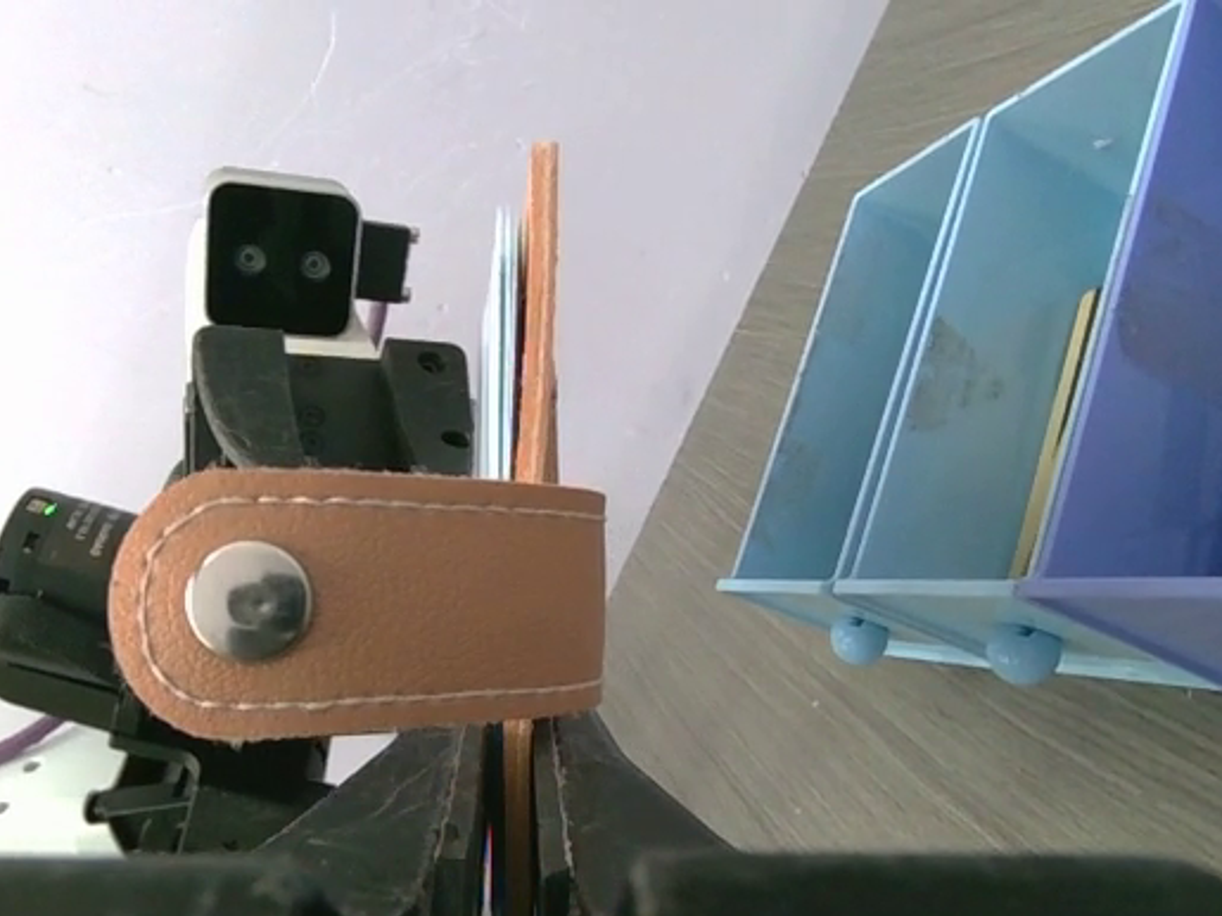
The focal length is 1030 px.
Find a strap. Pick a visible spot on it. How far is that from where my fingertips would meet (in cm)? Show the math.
Where the fingertips would meet: at (511, 688), depth ≈ 14.9 cm
Strap: at (440, 615), depth ≈ 8.4 cm
Forward = object depth - fingertip depth = 8.4 - 14.9 = -6.5 cm
Right of the fingertips ≈ -0.4 cm
Down from the fingertips ≈ -1.3 cm
Distance = sqrt(forward^2 + right^2 + down^2) = sqrt((-6.5)^2 + (-0.4)^2 + (-1.3)^2) = 6.6 cm
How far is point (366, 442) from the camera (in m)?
0.260
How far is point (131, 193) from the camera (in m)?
0.632
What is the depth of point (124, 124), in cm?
62.0
